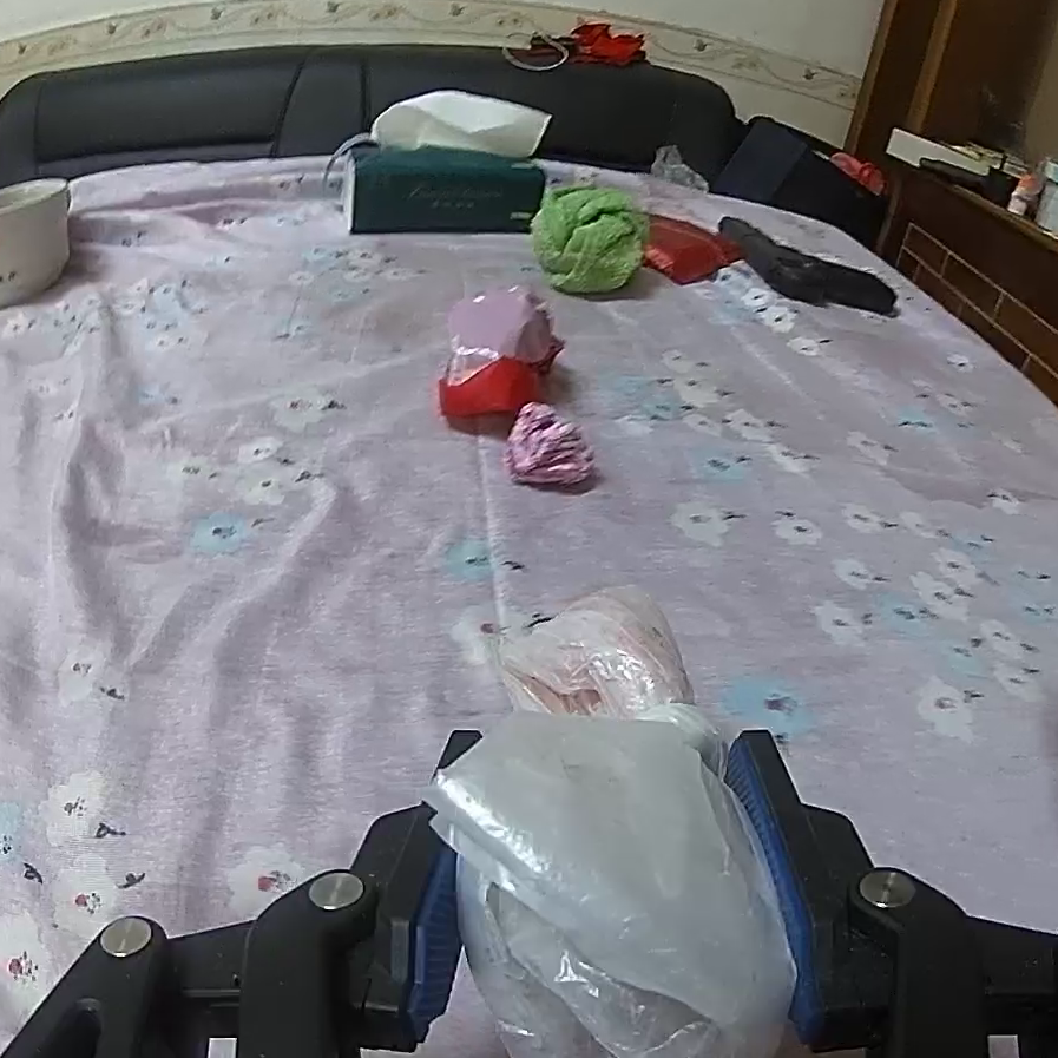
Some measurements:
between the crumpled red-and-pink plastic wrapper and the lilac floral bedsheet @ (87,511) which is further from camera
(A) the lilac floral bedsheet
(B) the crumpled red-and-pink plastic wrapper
(B)

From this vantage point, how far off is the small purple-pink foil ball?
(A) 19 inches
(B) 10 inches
(B)

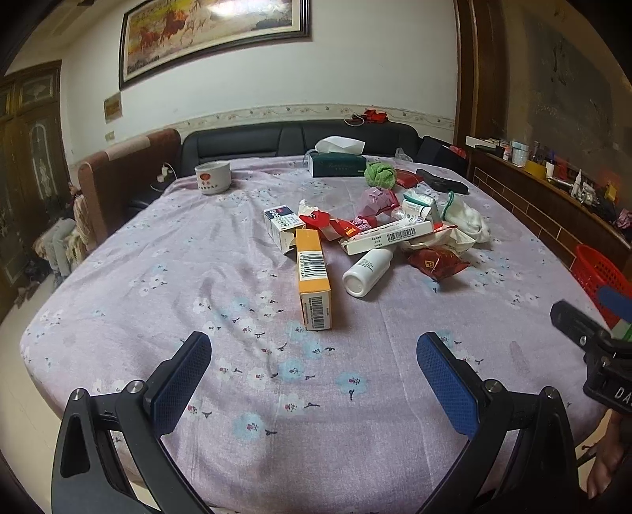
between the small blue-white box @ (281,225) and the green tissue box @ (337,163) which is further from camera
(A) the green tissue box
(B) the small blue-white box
(A)

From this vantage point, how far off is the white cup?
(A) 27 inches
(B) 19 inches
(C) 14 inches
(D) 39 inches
(B)

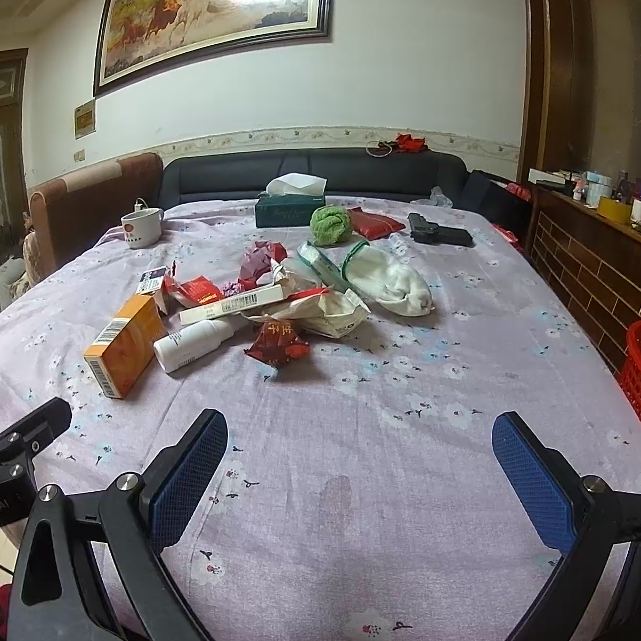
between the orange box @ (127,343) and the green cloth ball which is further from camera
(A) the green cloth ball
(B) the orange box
(A)

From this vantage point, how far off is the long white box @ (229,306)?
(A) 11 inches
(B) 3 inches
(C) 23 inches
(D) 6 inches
(A)

